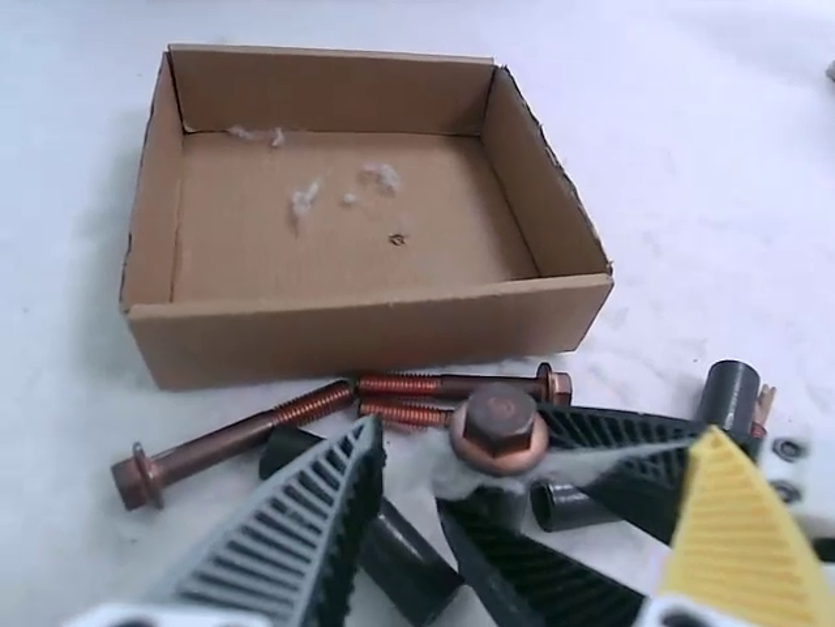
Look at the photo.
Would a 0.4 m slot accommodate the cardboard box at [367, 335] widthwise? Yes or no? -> yes
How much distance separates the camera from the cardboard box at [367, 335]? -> Its depth is about 19.8 cm.
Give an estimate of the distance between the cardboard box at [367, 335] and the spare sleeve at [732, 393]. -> 13.0 cm or so.
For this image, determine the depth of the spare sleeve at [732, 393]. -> About 20.8 cm.
